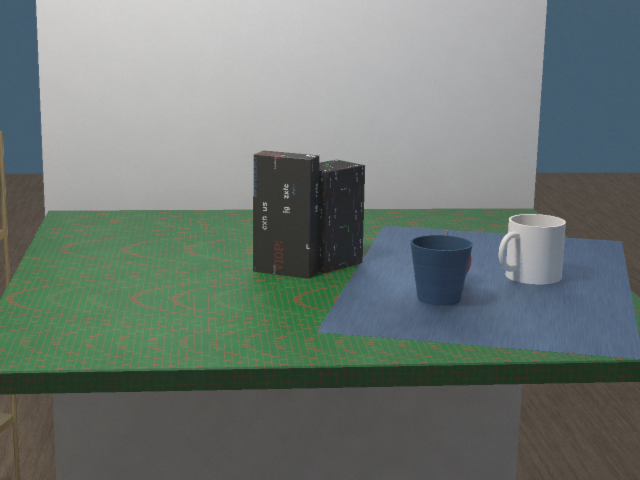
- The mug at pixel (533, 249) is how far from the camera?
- 1.80 m.
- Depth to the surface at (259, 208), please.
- 1.82 m.
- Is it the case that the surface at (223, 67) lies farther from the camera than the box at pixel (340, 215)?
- Yes.
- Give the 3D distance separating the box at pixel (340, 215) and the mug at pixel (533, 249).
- 0.30 m.
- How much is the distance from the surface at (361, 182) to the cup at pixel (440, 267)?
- 0.26 m.
